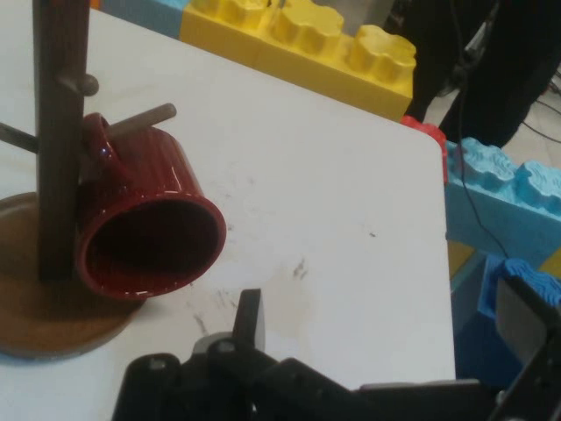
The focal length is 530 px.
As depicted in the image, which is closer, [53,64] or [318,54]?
[53,64]

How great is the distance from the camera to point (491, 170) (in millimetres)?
1124

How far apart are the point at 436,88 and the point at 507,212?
0.343 metres

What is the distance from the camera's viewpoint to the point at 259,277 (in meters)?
0.480

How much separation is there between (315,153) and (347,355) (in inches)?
10.52

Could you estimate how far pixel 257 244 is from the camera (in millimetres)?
507

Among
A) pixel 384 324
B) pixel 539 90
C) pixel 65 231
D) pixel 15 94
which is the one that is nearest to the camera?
pixel 65 231

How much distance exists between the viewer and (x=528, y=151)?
6.798 feet

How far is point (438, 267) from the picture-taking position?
56.0 centimetres

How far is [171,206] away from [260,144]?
0.693 feet

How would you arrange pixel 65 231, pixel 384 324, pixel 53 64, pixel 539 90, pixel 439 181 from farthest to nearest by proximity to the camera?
pixel 539 90 > pixel 439 181 > pixel 384 324 > pixel 65 231 > pixel 53 64

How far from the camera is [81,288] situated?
401mm

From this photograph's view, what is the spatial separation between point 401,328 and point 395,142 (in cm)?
29.7

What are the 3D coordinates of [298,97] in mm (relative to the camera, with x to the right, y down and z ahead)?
(23, -150, 707)

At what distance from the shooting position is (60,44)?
266 millimetres

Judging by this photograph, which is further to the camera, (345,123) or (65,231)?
(345,123)

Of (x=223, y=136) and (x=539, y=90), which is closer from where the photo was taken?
(x=223, y=136)

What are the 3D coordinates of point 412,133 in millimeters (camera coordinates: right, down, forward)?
(181, -105, 733)

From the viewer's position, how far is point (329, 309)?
47.8cm

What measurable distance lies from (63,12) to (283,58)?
78.7 centimetres

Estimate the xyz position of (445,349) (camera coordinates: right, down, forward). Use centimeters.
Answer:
(14.9, 12.7, 48.6)

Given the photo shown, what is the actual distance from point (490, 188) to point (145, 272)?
0.914 meters

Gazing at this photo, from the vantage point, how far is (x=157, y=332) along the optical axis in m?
0.412
